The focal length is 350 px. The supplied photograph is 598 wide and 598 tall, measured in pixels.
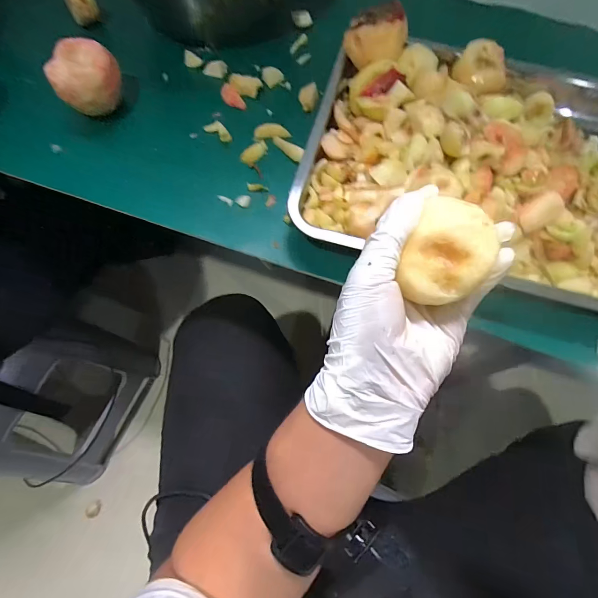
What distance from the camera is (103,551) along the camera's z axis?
1.16 metres

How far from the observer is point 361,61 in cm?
44.8

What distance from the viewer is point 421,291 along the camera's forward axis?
21.7 centimetres

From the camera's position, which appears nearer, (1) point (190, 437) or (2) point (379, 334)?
(2) point (379, 334)

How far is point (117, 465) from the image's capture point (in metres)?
1.24

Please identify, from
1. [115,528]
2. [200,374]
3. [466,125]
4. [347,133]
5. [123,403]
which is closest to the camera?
[466,125]

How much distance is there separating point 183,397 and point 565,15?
1.40 meters

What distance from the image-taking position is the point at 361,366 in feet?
0.67

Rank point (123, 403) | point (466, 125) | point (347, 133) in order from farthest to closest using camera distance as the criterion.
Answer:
point (123, 403) > point (347, 133) > point (466, 125)

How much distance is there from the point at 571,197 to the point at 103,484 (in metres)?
1.45

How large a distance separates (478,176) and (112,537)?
1.49 meters

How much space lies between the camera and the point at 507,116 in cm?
38.7

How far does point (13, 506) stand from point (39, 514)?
0.09 meters

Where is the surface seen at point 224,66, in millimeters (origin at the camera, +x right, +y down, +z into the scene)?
(-111, -346, 525)

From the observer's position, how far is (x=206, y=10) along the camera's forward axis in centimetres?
52.3

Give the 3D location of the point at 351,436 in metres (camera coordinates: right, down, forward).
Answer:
(0.032, 0.083, 0.212)

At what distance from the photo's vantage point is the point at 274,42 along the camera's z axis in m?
0.57

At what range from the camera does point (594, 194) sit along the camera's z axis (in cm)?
38.5

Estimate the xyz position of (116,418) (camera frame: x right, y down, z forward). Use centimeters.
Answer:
(-48.0, 31.4, 92.8)

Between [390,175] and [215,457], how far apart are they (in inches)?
16.15

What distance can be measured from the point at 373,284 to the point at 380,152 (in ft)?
0.83

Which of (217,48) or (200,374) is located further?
(217,48)

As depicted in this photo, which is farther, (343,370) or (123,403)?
(123,403)
